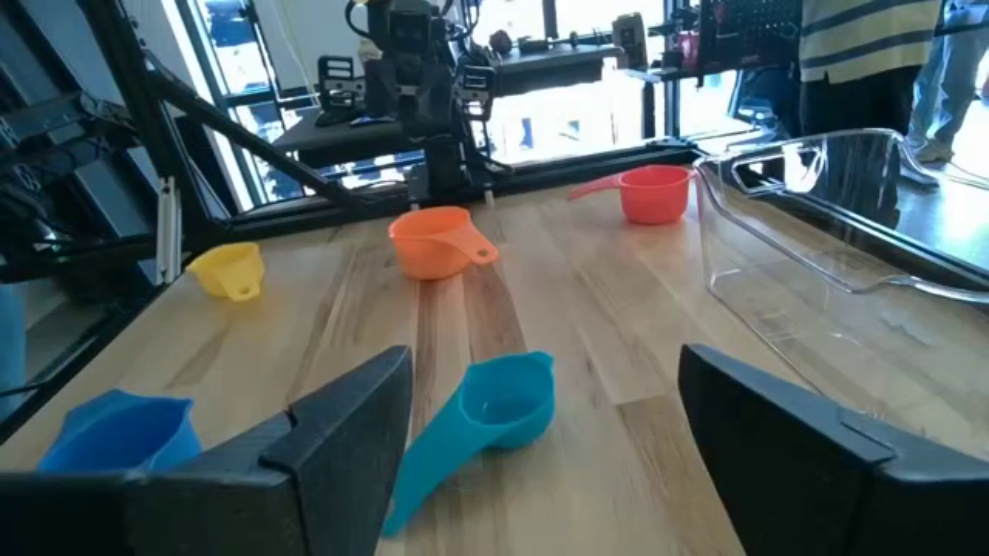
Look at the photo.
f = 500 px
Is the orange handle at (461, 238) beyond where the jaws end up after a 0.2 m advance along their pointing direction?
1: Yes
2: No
1: Yes

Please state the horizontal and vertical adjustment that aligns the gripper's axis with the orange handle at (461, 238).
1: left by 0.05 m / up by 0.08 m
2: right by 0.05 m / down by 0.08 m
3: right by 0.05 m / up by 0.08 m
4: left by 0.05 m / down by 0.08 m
4: left by 0.05 m / down by 0.08 m

